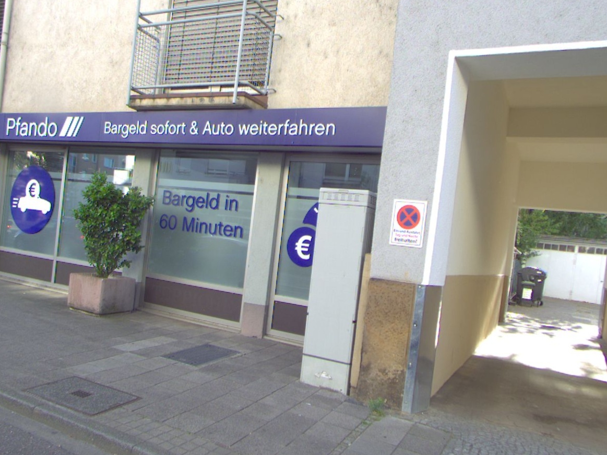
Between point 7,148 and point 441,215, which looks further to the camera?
point 7,148

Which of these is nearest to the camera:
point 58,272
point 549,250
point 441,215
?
point 441,215

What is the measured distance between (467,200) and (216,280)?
11.5ft

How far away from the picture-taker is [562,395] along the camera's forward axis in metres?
6.15

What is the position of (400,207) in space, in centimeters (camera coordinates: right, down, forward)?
(87, -17, 475)

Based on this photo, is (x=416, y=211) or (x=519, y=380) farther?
(x=519, y=380)

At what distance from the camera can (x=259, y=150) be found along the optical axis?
272 inches

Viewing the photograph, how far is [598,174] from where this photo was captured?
1327cm

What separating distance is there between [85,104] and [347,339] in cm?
624

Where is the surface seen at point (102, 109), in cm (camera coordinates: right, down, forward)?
(-330, -186, 835)

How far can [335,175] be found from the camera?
29.4ft

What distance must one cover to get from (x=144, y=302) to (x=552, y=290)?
24878mm

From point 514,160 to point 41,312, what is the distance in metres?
9.93

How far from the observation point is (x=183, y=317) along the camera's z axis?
7.45m

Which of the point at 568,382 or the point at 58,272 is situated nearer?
the point at 568,382

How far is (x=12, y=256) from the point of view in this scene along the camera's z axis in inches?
361

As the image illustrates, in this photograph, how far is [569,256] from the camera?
1065 inches

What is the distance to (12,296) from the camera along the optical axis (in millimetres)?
7747

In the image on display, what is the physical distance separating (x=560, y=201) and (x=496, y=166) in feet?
20.2

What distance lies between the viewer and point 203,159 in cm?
871

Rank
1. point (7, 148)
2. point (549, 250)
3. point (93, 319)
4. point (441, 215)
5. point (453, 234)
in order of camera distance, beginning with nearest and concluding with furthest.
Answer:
point (441, 215), point (453, 234), point (93, 319), point (7, 148), point (549, 250)

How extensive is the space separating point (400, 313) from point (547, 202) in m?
10.6

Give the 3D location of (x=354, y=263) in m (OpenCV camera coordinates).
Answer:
(0.48, 0.34, 4.92)
